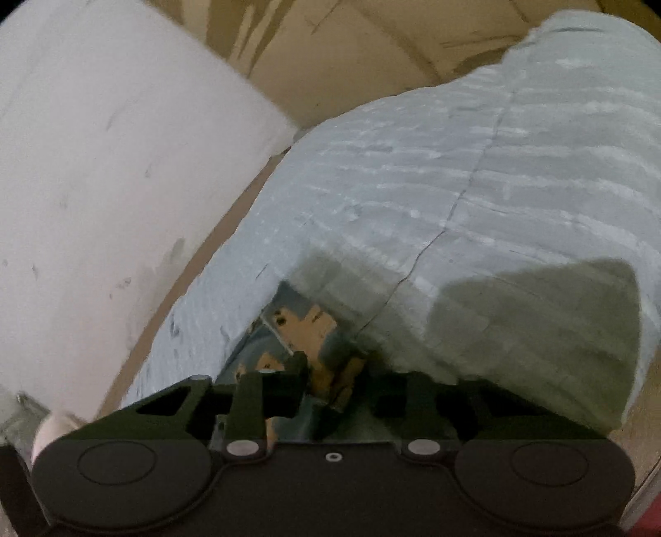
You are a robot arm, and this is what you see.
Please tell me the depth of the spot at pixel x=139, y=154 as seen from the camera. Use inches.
The depth is 41.8 in.
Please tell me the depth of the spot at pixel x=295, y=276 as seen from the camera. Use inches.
The depth is 11.1 in.
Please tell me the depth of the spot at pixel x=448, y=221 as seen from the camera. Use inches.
The depth is 6.5 in.
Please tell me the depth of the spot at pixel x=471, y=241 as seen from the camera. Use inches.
The depth is 5.7 in.
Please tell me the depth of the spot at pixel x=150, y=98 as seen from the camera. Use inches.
The depth is 38.7 in.
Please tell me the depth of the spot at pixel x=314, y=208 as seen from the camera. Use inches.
The depth is 13.5 in.
